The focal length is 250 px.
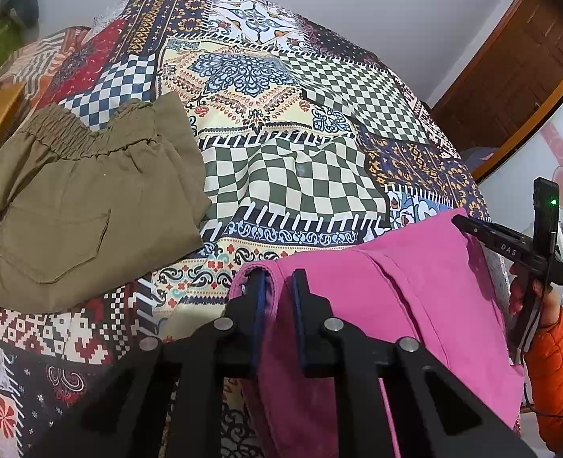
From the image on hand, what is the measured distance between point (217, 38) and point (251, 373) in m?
0.42

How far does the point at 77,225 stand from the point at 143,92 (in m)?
0.18

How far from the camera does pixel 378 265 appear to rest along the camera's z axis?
15.0cm

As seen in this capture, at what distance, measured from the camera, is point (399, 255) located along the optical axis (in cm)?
16.8

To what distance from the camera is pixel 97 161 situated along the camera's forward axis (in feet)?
0.52

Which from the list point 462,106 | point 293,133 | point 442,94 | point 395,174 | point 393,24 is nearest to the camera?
point 293,133

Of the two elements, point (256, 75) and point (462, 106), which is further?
point (462, 106)

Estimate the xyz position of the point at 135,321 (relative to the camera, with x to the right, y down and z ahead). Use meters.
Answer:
(-0.083, 0.055, 0.116)

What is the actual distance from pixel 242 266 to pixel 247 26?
0.44 metres

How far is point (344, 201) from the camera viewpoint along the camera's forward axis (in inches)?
7.76

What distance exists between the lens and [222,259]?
12.6cm

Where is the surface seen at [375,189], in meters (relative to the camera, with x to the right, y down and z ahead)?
(0.090, -0.037, 0.221)

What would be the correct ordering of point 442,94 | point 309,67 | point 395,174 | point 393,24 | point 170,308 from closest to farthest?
1. point 170,308
2. point 395,174
3. point 309,67
4. point 393,24
5. point 442,94

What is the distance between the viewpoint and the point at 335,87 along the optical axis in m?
0.34

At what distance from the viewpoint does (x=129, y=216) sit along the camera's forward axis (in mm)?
136

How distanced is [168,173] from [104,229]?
2.33 inches

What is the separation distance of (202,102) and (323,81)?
218 mm

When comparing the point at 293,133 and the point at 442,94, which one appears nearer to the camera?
the point at 293,133

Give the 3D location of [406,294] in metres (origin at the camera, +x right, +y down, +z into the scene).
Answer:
(0.079, 0.042, 0.136)

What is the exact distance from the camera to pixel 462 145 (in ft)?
5.00

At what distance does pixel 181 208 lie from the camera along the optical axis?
13.3 centimetres

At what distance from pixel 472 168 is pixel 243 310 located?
175.3 cm
